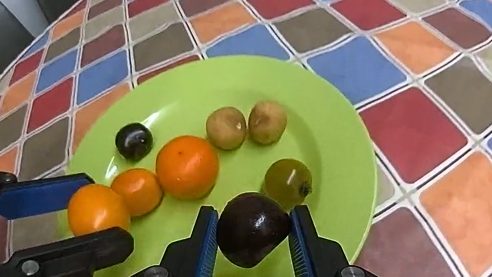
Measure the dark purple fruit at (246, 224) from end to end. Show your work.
Physical size ≈ 2.5 cm
Edge pixels: (227, 204), (271, 251)
Size in the image = √((271 − 227)² + (251 − 204)²) = 64 px
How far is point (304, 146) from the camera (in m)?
0.207
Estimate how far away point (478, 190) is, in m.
0.168
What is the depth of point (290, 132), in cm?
21.7
